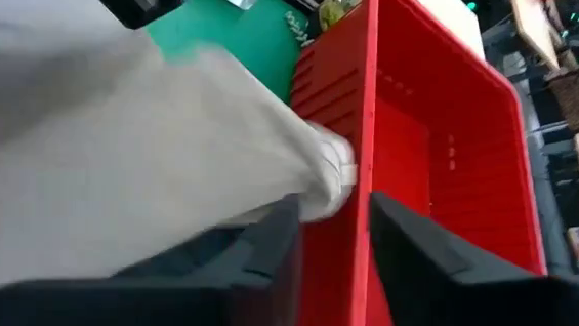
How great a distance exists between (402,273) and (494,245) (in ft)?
2.085

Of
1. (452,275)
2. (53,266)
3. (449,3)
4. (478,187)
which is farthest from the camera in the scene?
(449,3)

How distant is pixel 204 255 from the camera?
387 millimetres

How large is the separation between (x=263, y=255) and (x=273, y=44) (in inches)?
23.27

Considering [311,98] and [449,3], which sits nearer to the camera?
[311,98]

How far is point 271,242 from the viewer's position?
0.072m

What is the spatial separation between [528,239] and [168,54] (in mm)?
651

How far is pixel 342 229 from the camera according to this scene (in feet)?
1.137

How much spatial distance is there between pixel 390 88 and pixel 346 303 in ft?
1.678

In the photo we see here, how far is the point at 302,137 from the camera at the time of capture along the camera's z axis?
0.319 meters

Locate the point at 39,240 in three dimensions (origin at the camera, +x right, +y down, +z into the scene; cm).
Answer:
(-20.4, 6.3, 27.6)

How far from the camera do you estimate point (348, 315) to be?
294mm

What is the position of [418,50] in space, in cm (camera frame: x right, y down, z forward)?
(23.6, -20.5, 59.7)

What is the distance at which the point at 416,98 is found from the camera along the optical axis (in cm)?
72.3

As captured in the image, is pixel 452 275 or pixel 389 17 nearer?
pixel 452 275

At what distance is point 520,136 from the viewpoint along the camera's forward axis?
637 millimetres

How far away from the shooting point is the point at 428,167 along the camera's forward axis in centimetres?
76.3

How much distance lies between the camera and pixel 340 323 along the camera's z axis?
1.032ft

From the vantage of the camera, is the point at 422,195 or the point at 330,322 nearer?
the point at 330,322

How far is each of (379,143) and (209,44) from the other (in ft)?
1.246

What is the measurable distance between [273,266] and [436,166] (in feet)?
2.509

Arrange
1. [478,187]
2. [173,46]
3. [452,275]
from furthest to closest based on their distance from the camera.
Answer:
1. [478,187]
2. [173,46]
3. [452,275]

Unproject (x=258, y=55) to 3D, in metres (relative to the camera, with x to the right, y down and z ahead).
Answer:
(-0.053, -0.187, 0.579)
